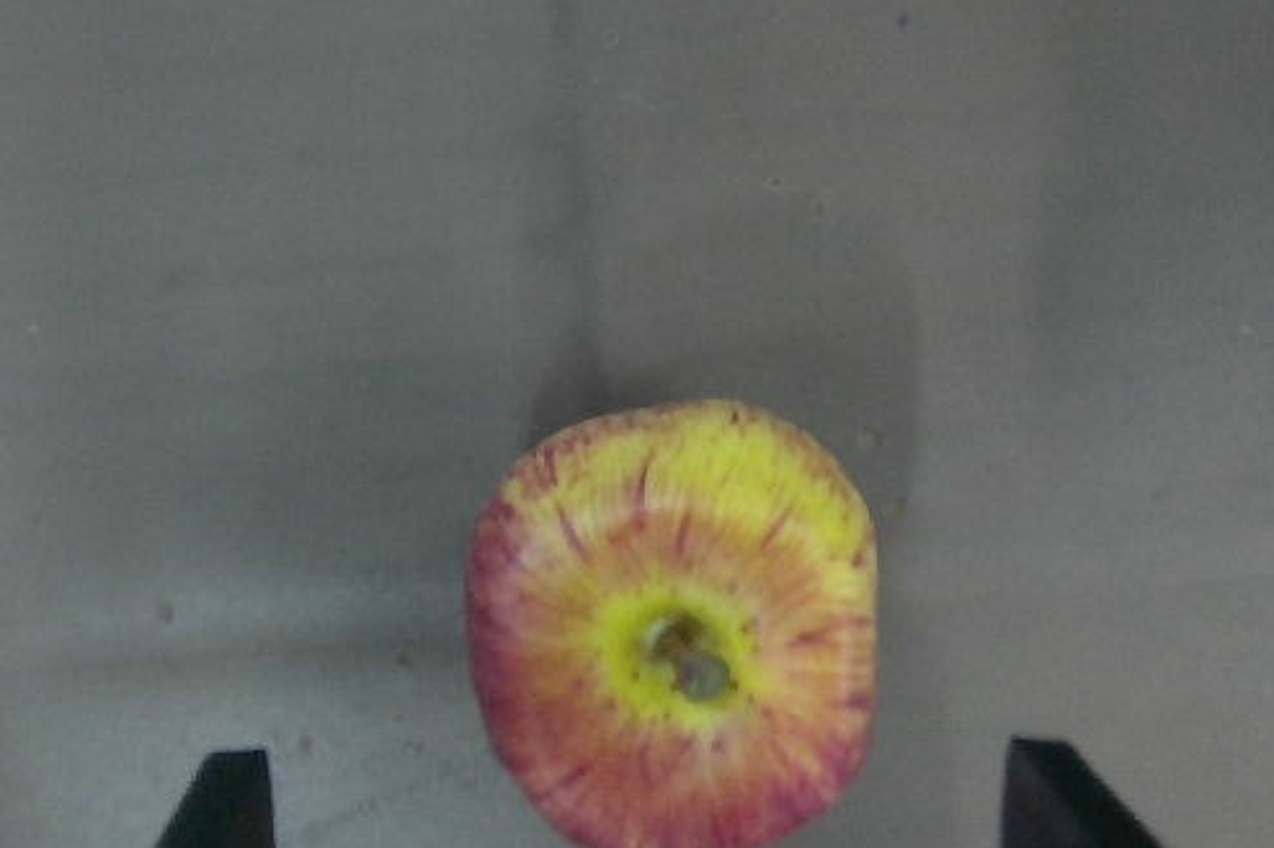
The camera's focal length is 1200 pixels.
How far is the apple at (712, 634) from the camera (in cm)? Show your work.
Actual size ≈ 5.7 cm
Edges: (468, 634), (872, 634)
Size in the image = 872 - 468 = 404 px
Distance from the camera = focal length · actual size / size in the image = 1200 · 5.7 / 404 = 16.9 cm
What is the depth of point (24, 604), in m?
0.230
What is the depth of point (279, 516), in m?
0.228
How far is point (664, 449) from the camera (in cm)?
17.4
